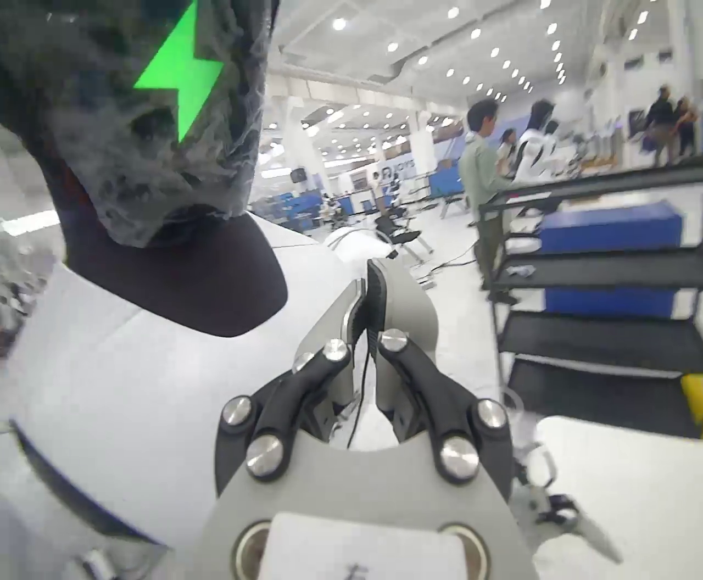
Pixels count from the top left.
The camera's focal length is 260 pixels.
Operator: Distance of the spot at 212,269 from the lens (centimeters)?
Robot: Depth: 19.6 cm.
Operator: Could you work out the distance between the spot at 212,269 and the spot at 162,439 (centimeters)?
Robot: My estimate is 11.7 cm.
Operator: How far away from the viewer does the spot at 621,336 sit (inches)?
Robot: 44.8 in, roughly.
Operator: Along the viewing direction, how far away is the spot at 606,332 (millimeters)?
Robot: I'd say 1197 mm.
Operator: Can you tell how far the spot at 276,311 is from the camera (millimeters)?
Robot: Estimated at 220 mm.
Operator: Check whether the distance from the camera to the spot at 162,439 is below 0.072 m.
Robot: No.
